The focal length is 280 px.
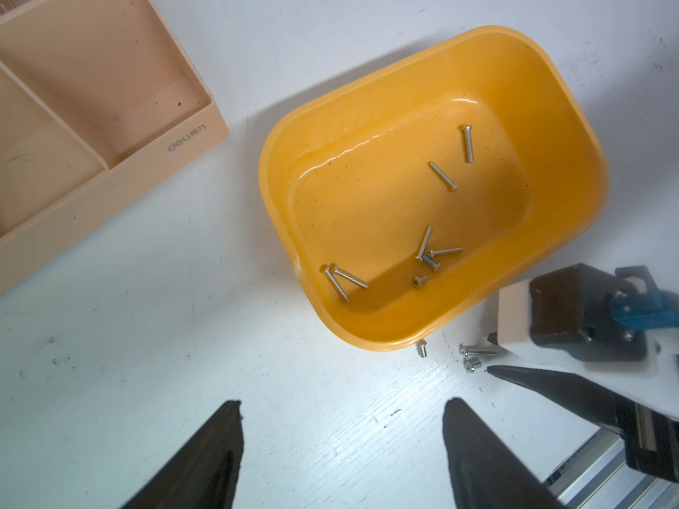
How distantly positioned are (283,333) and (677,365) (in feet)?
0.771

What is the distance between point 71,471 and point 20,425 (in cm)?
4.9

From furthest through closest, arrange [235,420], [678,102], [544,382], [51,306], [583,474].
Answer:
[678,102] → [583,474] → [51,306] → [544,382] → [235,420]

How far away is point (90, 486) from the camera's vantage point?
0.694 ft

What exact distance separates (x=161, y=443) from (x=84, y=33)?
0.261 m

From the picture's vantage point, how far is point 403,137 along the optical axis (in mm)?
264

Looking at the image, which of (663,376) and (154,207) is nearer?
(663,376)

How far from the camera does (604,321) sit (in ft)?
0.385

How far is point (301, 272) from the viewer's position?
17.7cm

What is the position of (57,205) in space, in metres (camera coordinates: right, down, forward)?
(-0.179, -0.030, 0.185)

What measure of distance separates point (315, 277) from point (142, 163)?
0.147 m

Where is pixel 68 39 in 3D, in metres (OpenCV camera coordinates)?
(-0.158, -0.118, 0.169)

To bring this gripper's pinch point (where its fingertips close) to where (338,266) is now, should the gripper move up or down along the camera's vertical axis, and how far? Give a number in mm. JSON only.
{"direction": "up", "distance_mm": 40}

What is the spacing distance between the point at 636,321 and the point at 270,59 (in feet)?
1.010

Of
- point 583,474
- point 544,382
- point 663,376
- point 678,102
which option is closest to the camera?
point 663,376

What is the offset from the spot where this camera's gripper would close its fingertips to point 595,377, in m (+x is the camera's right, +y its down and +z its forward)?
(0.112, 0.002, 0.029)

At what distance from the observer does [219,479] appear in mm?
82

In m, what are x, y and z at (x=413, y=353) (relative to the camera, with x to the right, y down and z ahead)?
(0.064, 0.080, 0.245)

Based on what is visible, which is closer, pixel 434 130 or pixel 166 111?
pixel 166 111

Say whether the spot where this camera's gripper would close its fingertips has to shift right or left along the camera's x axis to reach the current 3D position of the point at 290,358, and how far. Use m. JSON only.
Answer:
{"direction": "left", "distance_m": 0.042}

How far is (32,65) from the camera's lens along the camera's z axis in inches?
6.63

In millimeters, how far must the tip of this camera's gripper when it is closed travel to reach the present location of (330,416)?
155

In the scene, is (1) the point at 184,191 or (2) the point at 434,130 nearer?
(1) the point at 184,191

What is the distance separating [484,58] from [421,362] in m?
0.247

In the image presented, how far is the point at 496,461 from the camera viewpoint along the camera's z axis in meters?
0.066

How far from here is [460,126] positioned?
0.892 ft

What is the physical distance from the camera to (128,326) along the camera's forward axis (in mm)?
225
